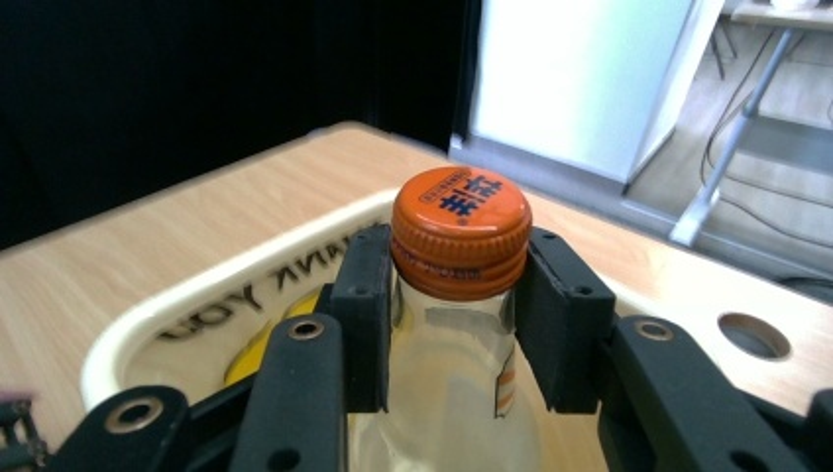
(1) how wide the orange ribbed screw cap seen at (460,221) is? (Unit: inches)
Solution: ~1.0 inches
